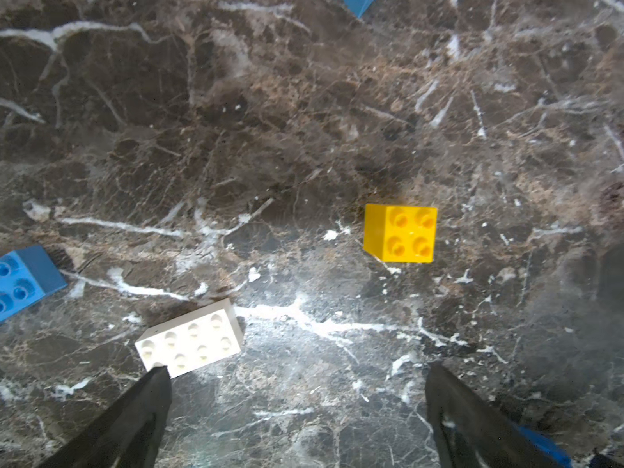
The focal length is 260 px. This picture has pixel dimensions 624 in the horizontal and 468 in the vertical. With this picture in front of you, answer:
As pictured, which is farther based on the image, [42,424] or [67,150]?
[42,424]

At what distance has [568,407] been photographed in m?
0.245

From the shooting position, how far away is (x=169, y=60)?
0.165 m

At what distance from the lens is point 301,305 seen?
200mm

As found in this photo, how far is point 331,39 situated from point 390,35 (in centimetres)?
4.1

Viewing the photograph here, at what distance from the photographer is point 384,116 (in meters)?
0.188

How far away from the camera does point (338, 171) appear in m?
0.189

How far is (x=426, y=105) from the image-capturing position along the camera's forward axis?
191 millimetres

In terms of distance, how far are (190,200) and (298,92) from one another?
0.102 meters

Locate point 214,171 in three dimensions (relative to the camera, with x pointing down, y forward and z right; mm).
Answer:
(-41, 178, -68)

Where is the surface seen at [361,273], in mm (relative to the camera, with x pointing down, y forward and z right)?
(29, 202, 37)

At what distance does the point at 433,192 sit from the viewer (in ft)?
0.658

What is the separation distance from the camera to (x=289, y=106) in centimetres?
17.9

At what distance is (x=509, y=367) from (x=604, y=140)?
0.182 m

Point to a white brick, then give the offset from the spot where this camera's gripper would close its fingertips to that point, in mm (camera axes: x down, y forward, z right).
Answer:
[191,338], offset (16, 78, -77)

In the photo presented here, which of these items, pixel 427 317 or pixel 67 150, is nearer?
pixel 67 150

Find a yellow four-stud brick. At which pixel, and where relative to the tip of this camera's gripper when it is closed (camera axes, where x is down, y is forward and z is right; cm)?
(400, 234), offset (-5.0, 6.4, 5.8)

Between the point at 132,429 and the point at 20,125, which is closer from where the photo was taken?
the point at 132,429

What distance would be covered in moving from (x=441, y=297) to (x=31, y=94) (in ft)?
1.033
